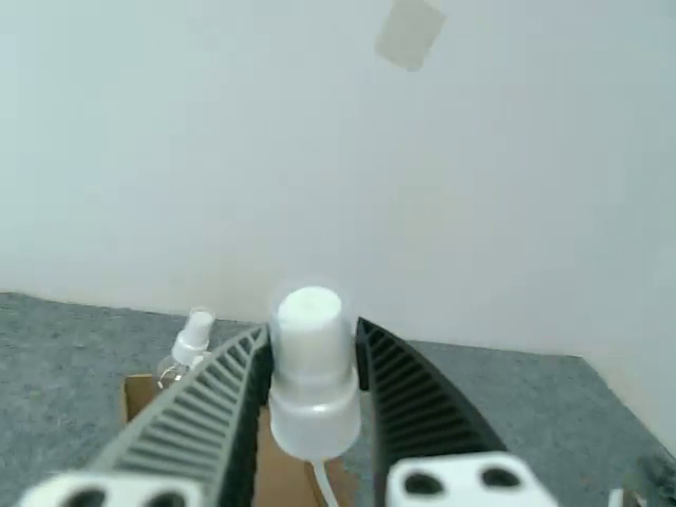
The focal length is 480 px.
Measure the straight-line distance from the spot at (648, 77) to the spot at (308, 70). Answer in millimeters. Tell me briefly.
463 mm or so.

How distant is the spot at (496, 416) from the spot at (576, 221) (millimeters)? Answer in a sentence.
I'd say 323 mm.

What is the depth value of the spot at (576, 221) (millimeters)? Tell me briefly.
Roughly 746 mm.

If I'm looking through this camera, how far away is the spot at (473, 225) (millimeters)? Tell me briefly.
Depth: 710 mm.

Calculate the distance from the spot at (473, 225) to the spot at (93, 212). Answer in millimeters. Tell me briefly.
Just about 514 mm.

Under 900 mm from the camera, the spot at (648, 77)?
Yep

